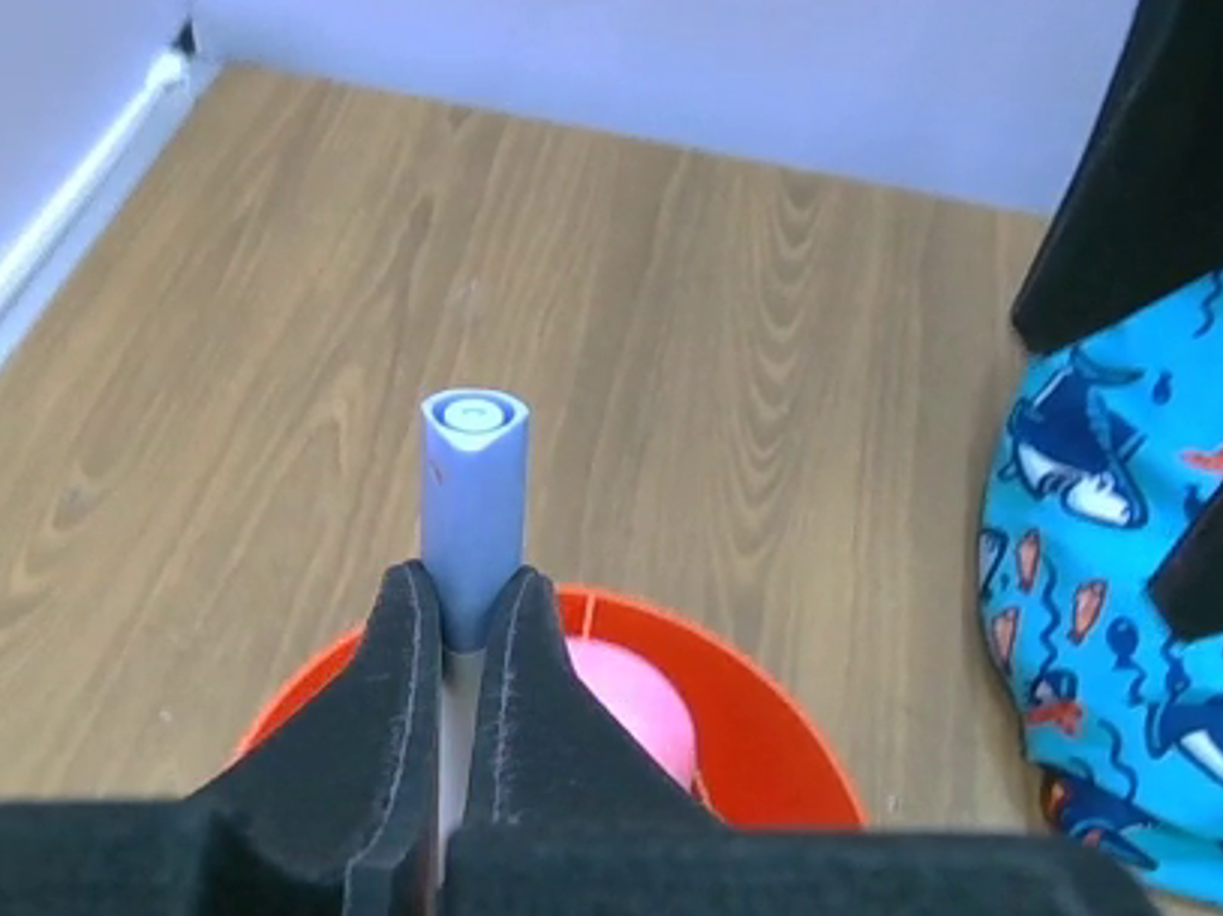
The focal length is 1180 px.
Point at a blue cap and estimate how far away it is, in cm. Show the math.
Pixel: (473, 424)
Edge pixels: (422, 521), (524, 521)
Size in pixels = 524 − 422 = 102 px
Real size ≈ 1.2 cm
Distance = focal length × real size ÷ size in pixels = 1180 × 1.2 ÷ 102 = 13.9 cm
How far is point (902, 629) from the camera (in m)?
0.40
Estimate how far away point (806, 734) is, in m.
0.28
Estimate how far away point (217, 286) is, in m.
0.49
